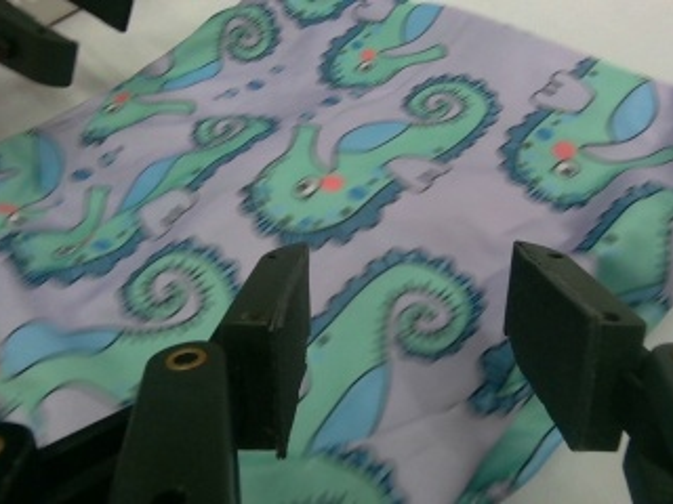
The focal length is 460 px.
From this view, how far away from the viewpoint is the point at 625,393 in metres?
0.069

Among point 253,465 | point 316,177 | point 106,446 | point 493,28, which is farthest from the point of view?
point 493,28

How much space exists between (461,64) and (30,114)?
0.248 m

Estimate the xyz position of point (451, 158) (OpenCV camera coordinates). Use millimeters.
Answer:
(48, -39, 187)

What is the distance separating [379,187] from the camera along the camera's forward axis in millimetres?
182

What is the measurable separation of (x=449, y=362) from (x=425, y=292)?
2.5cm

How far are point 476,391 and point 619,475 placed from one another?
0.154 ft

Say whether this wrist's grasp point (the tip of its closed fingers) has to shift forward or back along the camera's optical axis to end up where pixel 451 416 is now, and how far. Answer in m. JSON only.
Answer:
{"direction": "forward", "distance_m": 0.022}

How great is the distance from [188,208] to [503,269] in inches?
5.10

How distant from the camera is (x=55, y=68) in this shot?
0.189 metres

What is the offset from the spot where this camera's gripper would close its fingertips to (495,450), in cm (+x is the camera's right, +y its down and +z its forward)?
(2.8, 4.9, 1.3)

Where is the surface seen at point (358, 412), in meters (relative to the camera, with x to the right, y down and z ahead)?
(0.007, 0.048, 0.137)

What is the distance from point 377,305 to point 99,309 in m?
0.110

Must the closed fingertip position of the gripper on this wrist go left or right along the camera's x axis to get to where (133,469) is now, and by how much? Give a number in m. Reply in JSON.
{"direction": "left", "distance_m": 0.038}

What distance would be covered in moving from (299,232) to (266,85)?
0.325 ft

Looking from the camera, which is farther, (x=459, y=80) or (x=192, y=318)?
(x=459, y=80)

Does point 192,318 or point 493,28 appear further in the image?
point 493,28

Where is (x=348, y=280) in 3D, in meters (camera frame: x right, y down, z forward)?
(0.004, 0.010, 0.161)

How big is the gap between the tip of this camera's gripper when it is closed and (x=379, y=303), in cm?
4.4

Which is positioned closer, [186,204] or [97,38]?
[186,204]

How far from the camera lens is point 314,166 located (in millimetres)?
195

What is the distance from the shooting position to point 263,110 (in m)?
0.223

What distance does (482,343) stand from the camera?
141mm

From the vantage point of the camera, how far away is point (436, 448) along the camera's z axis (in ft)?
0.425

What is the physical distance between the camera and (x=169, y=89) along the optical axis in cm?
23.7

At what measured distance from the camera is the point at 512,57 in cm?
21.8

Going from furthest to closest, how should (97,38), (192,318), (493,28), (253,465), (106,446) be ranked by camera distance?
(97,38)
(493,28)
(192,318)
(253,465)
(106,446)
